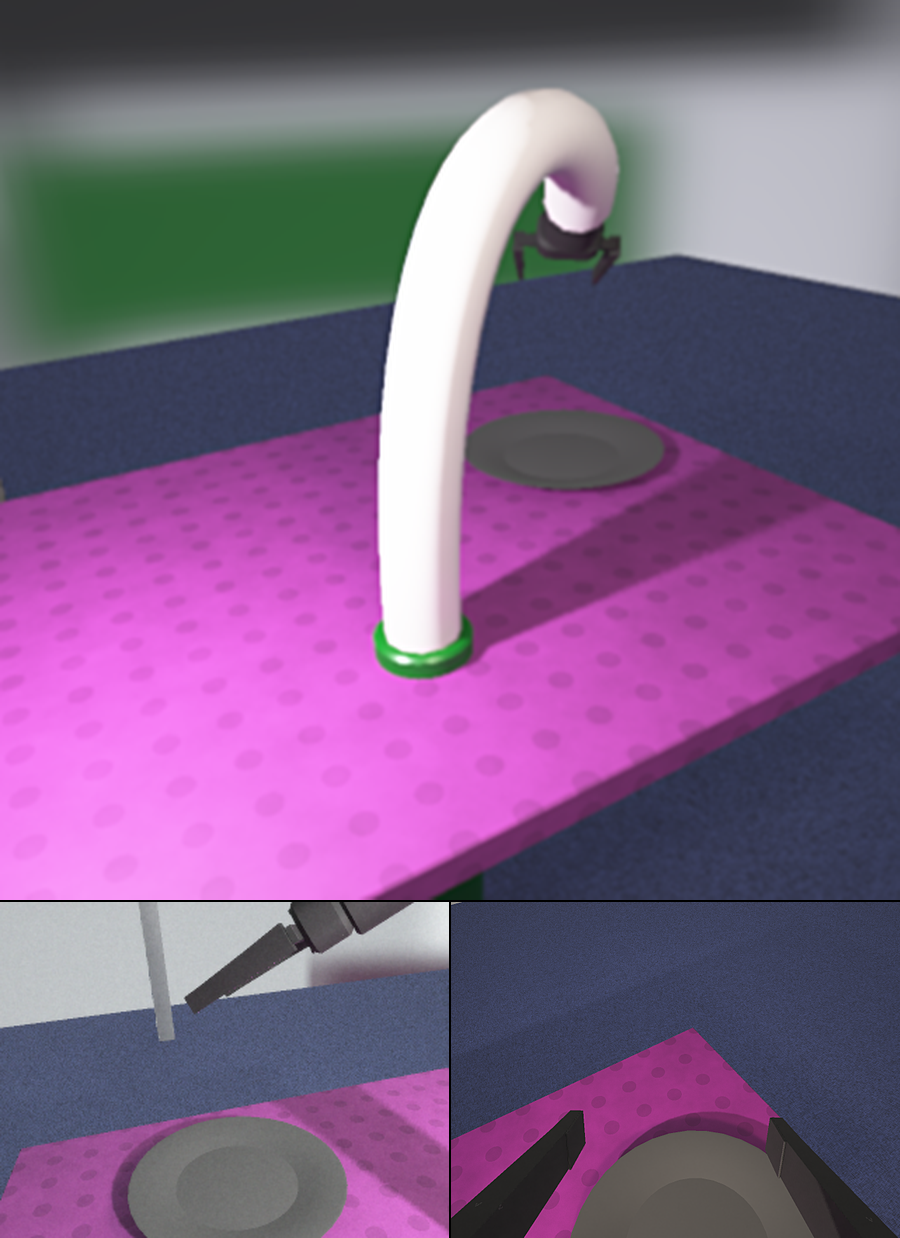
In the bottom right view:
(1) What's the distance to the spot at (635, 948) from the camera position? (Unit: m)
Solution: It's 2.53 m away.
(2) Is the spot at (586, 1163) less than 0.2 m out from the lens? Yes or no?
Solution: No
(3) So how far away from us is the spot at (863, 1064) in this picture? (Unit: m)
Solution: I'd say 1.59 m.
